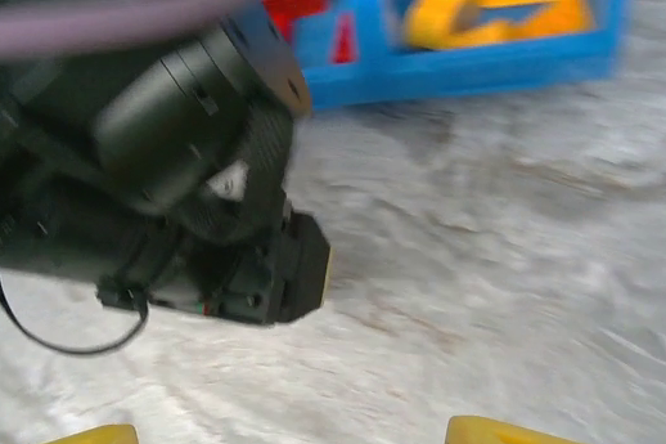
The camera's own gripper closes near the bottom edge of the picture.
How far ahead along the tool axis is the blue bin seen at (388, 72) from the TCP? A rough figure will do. 0.31 m from the fingertips.
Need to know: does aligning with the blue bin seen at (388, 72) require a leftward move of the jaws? No.
